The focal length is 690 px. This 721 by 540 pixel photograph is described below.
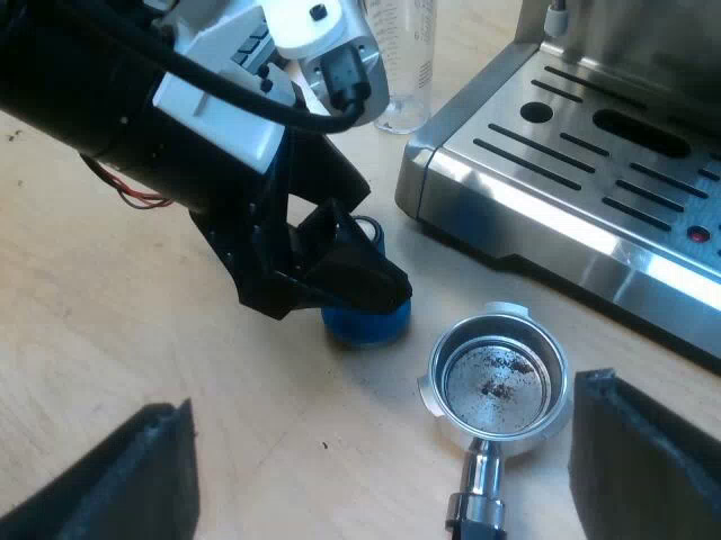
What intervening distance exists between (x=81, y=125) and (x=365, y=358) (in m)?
0.19

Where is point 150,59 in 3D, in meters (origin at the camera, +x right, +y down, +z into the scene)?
(-0.066, -0.067, 0.208)

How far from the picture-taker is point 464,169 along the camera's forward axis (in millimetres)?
380

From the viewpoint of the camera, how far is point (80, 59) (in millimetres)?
229

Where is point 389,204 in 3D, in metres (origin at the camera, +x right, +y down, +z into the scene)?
(0.012, -0.050, 0.443)

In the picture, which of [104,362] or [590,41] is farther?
[590,41]

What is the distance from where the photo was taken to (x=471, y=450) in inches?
11.89

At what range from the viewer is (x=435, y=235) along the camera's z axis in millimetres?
425

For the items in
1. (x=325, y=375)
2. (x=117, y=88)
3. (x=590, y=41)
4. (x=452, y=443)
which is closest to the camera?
(x=117, y=88)

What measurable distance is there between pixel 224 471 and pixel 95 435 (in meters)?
0.07

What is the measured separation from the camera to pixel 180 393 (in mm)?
370

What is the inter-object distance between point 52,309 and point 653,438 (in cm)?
39.0

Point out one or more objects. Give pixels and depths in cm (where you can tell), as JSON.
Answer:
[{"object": "metal holder", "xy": [497, 383], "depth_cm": 31.3}, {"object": "measuring glass", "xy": [406, 57]}, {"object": "blue tamper", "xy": [364, 323], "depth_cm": 36.0}]

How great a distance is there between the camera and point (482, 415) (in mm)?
306

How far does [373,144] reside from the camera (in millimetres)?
477

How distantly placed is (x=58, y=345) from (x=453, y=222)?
0.23 m

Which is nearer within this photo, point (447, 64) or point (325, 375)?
point (325, 375)

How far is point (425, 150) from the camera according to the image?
1.284 ft
